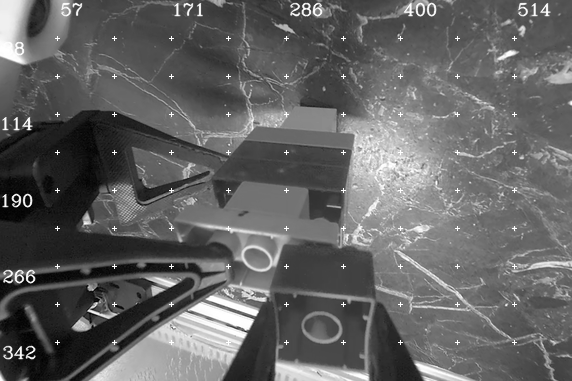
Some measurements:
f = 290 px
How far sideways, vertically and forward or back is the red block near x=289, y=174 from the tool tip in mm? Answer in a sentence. Using the gripper's own axes, the move from the fingertips to the red block near x=289, y=174 is 17 millimetres left, 15 millimetres up and 58 millimetres forward.
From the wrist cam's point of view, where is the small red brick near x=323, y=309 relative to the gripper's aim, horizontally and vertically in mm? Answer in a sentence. The lateral and vertical move bringing the gripper in line with the small red brick near x=323, y=309 is 0 millimetres left and 4 millimetres up.
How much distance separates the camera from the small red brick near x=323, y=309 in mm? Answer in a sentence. The small red brick near x=323, y=309 has a depth from the camera of 93 millimetres.
